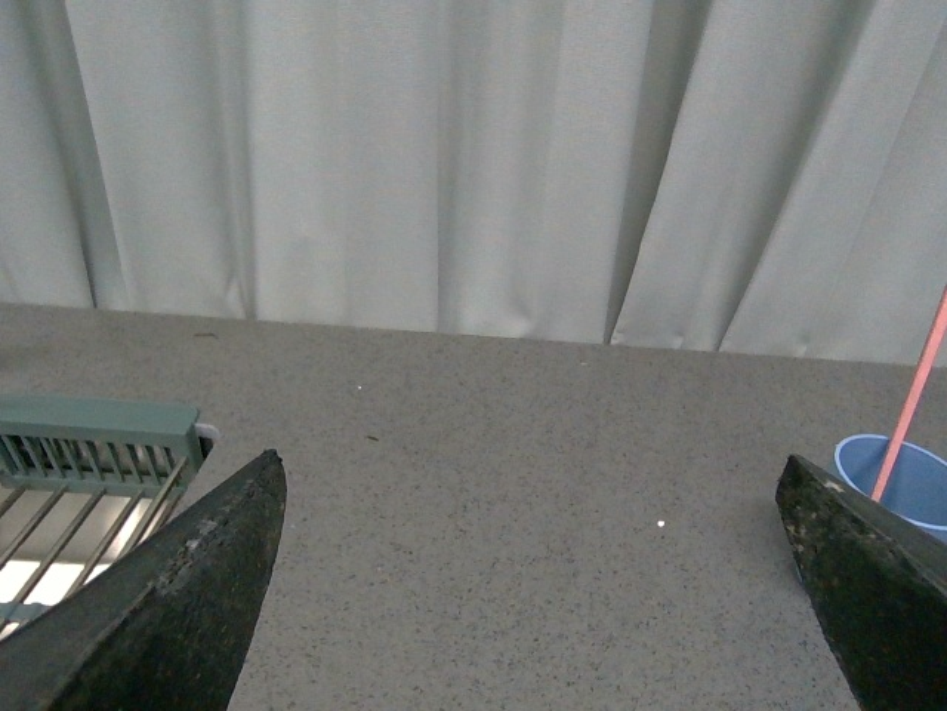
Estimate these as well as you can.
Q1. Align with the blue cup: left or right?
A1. I'm going with right.

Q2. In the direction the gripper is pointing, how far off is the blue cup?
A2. About 21.9 cm, forward only.

